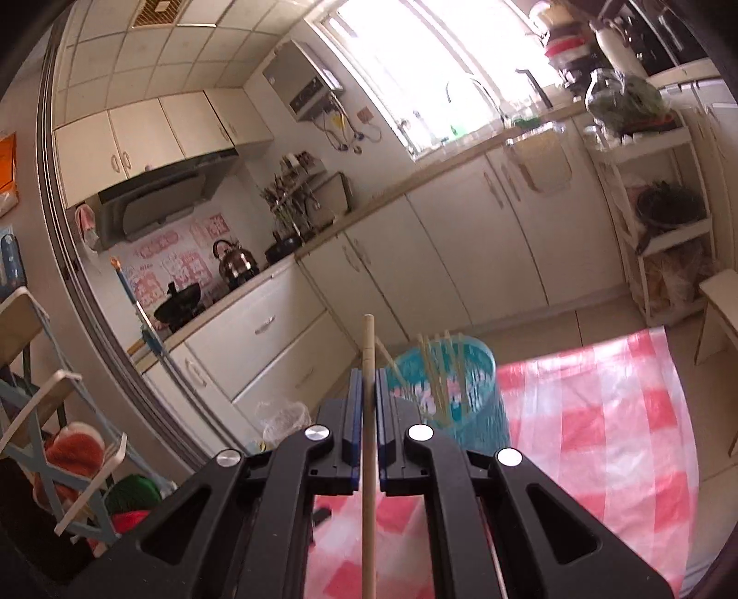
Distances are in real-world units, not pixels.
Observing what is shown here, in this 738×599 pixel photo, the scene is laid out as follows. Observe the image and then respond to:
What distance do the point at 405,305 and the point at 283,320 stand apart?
2.022 ft

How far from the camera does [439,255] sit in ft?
3.747

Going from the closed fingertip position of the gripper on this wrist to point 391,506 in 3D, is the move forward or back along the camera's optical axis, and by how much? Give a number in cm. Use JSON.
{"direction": "forward", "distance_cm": 16.6}

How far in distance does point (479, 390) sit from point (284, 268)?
1.375 metres

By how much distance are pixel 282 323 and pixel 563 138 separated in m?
1.428

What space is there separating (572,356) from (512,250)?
754 millimetres

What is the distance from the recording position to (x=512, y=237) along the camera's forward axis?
3.104 feet

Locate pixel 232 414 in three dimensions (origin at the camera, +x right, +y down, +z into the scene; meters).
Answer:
(-0.579, 0.455, 1.049)

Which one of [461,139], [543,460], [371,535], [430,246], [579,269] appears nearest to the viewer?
[371,535]

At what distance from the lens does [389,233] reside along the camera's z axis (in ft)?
3.922

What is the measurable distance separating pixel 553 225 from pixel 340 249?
965 millimetres

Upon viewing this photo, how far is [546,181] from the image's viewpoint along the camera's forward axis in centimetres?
69.6

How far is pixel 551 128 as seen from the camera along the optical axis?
574mm

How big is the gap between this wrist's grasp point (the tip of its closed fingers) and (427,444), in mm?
59

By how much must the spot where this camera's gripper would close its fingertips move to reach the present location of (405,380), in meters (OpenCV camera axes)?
(0.038, 0.041, 0.167)

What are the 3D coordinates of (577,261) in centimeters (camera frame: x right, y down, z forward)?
(78.9, -17.6, 85.1)

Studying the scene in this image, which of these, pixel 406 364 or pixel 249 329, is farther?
pixel 249 329

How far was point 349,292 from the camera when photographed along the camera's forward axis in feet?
4.873

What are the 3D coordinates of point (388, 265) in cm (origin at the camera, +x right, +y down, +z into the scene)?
(8.9, -19.5, 128.7)

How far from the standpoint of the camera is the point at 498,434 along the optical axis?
0.203 meters

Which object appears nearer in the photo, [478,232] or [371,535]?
[371,535]

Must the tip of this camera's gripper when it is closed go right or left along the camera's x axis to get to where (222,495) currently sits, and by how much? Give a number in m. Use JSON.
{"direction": "left", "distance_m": 0.038}

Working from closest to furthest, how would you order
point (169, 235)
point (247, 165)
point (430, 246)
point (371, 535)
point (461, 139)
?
point (371, 535)
point (430, 246)
point (461, 139)
point (169, 235)
point (247, 165)

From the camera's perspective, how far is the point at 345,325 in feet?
5.368

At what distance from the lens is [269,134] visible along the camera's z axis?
5.626 feet

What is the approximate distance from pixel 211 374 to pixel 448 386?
1.087m
